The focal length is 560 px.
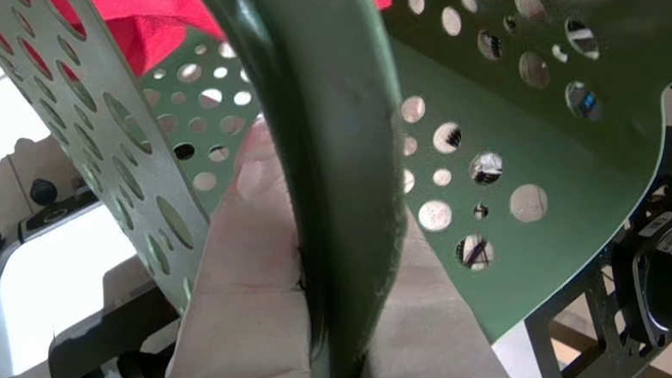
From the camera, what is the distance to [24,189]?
2.230ft

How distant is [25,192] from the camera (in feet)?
2.231

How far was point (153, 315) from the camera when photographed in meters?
0.530

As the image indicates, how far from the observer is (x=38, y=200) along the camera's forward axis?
26.91 inches

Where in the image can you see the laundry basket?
[308, 102]
